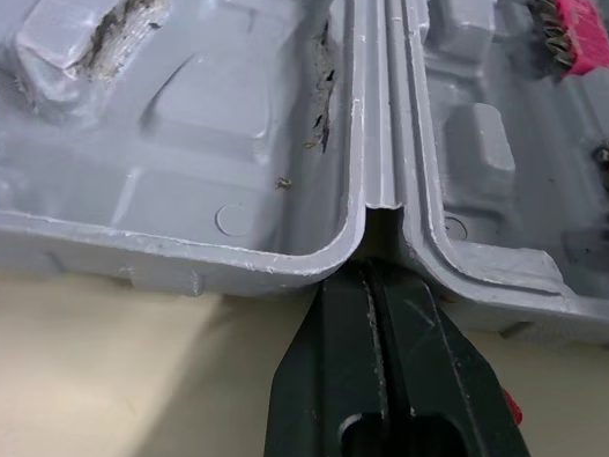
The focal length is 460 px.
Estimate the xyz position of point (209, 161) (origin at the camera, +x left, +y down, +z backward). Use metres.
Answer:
(0.021, -0.015, -0.105)

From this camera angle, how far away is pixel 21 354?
8.3cm

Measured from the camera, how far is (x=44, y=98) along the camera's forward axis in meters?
0.097

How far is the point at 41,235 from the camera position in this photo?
0.067 metres

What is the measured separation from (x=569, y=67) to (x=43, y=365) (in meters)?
0.151

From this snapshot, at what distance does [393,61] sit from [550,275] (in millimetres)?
56

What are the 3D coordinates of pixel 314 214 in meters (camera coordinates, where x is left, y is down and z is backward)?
(-0.002, -0.003, -0.090)

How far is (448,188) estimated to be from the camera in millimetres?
118

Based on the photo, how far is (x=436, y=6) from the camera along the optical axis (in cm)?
13.8

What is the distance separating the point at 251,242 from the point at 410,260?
0.112 ft

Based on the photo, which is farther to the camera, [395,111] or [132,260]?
[395,111]

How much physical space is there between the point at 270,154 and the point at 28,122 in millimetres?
52

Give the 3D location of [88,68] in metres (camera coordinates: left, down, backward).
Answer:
(0.047, -0.035, -0.102)

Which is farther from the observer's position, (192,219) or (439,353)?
(192,219)

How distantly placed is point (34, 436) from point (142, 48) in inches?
3.57

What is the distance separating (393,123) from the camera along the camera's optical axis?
0.093m

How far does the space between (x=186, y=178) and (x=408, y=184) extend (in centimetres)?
4.8

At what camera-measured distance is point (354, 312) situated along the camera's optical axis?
0.068 meters

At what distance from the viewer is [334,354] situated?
61 mm

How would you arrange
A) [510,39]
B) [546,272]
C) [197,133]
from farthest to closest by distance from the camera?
[510,39]
[197,133]
[546,272]

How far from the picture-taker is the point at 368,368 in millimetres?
60

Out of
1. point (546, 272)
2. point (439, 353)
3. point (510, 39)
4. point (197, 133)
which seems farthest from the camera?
point (510, 39)

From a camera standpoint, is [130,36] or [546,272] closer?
[546,272]
